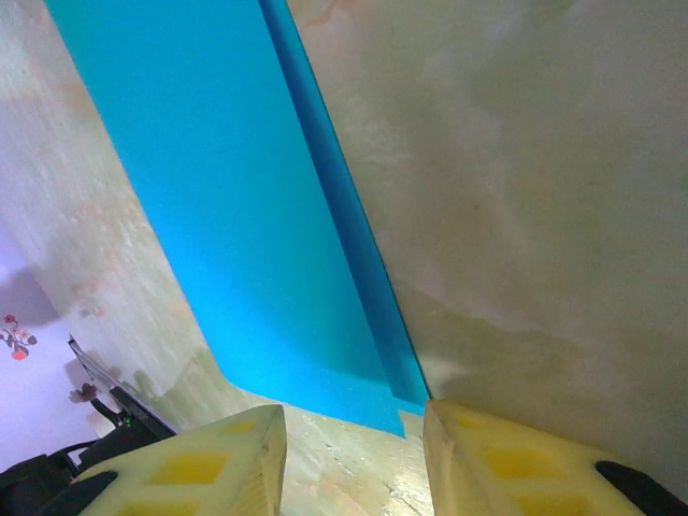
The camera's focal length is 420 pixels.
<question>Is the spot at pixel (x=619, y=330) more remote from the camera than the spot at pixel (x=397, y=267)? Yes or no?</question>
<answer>No.</answer>
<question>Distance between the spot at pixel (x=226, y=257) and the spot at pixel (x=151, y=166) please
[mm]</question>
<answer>~40 mm.</answer>
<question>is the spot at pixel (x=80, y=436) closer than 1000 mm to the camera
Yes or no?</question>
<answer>Yes.</answer>
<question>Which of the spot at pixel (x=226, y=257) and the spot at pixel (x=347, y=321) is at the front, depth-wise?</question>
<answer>The spot at pixel (x=347, y=321).</answer>
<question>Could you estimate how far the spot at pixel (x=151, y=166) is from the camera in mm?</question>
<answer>~136 mm.</answer>
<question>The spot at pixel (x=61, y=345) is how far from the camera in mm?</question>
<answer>~657 mm.</answer>
